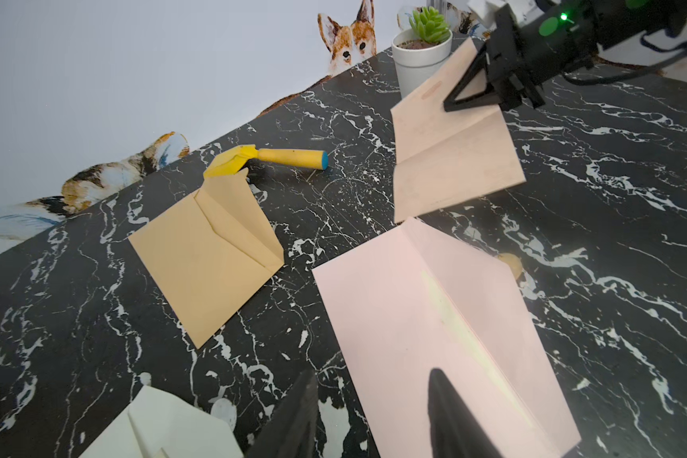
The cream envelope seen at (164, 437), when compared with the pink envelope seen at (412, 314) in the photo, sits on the left.
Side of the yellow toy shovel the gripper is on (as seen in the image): right
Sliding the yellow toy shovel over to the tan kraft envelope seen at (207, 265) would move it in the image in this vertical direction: down.
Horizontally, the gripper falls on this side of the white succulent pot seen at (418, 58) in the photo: left
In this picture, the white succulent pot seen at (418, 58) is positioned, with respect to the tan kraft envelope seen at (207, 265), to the right.
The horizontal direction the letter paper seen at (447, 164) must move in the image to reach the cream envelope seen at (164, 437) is left.
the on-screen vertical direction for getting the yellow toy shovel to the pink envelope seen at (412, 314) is down
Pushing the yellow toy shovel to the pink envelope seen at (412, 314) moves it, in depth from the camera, closer
